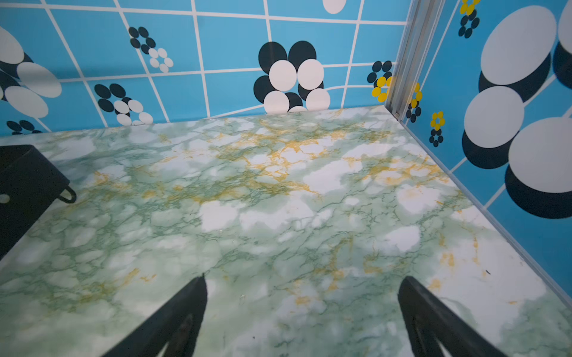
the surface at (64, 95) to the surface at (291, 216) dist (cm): 48.3
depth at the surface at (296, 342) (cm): 15.4
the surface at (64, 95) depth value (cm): 37.0
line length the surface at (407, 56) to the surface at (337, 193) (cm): 31.9
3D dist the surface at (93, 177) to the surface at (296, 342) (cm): 33.5
